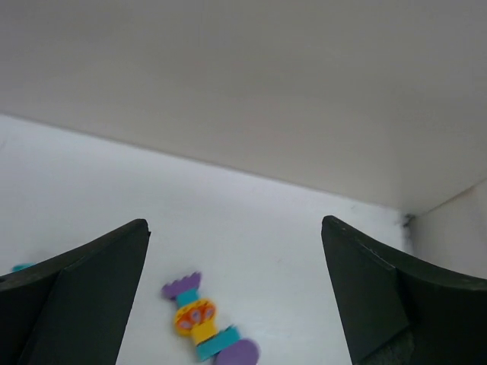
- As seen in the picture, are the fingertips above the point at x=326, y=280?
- yes
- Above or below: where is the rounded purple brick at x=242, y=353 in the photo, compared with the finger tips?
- below
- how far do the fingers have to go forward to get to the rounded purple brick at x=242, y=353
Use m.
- 0.006 meters
